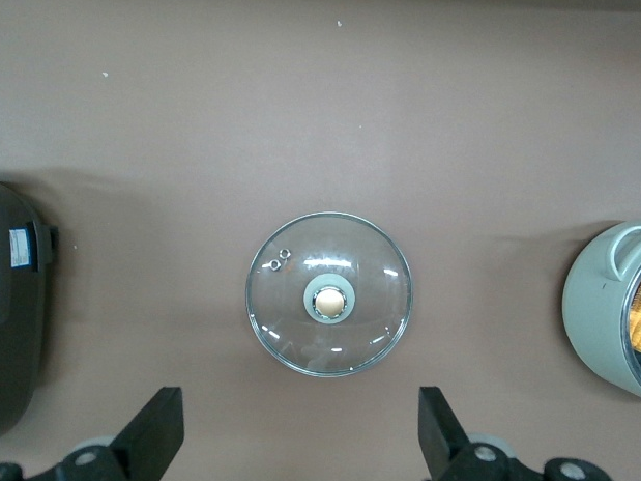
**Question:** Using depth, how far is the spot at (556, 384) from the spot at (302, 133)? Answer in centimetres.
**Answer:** 53.2

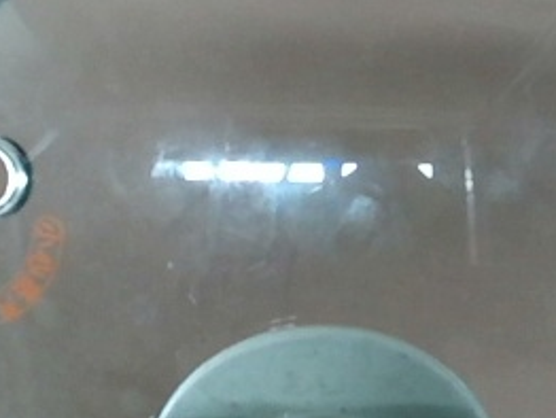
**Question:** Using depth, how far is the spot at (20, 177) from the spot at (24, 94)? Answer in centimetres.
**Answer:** 2.1

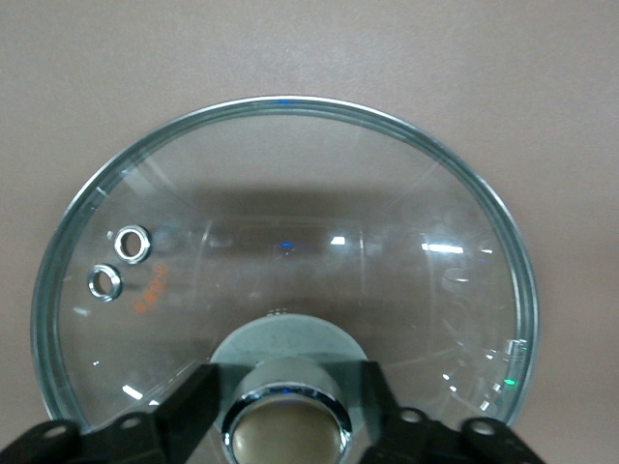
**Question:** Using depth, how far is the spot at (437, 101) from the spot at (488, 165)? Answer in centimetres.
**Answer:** 3.9

